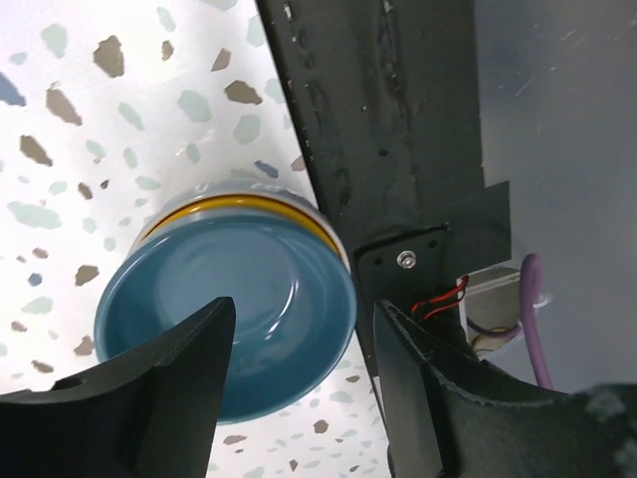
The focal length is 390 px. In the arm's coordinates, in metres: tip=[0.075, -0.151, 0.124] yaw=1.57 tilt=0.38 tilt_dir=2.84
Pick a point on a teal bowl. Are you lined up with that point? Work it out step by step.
Teal bowl: at (244, 284)
Spot straight below the gripper: (288, 198)
Error right in the image: about -0.029 m
Error up in the image: about -0.034 m
Image right, in the arm's axes = (cos(yaw), sin(yaw)) = (cos(1.57), sin(1.57)) = (0.001, 1.000)
Image up, in the arm's axes = (-sin(yaw), cos(yaw)) = (-1.000, 0.001)
Move = error right * image right + error up * image up = -0.029 * (0.001, 1.000) + (-0.034) * (-1.000, 0.001) = (0.034, -0.029) m
Target = tip + move = (0.075, -0.151) + (0.034, -0.029) = (0.109, -0.180) m
Length of the move = sqrt(0.034^2 + (-0.029)^2) = 0.045 m
Lined up (within 0.02 m)? 0.045 >= 0.02, so no
